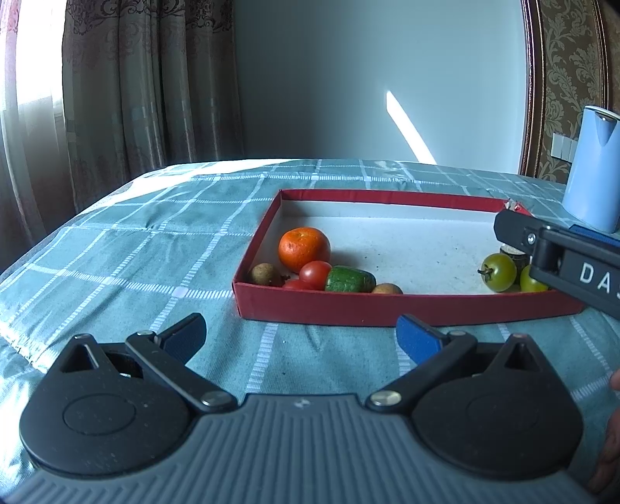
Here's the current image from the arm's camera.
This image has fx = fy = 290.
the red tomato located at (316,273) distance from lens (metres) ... 0.209
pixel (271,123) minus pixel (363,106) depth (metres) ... 0.169
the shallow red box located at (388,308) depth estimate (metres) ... 0.176
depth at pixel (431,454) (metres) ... 0.041
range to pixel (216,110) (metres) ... 1.115
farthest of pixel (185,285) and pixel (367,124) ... pixel (367,124)
